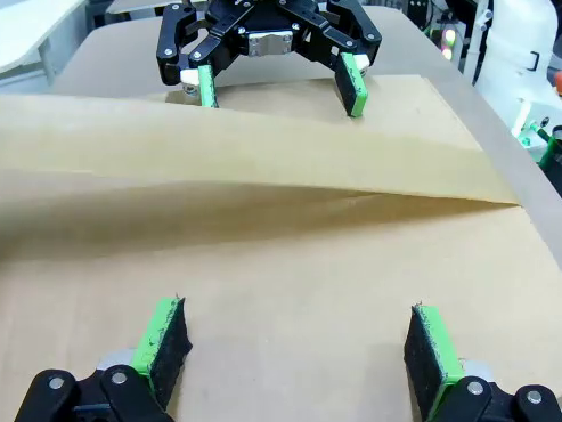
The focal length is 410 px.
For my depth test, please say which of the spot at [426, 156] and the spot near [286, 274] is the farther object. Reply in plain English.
The spot at [426, 156].
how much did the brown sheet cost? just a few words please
can't tell from the photo
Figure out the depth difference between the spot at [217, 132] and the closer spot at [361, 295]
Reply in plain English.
Close to 34 millimetres.
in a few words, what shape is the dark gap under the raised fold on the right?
a long, thin wedge
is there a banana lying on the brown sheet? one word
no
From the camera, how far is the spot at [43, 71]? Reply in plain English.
Around 905 millimetres.
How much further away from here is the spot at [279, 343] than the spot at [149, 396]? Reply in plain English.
55 millimetres, approximately.
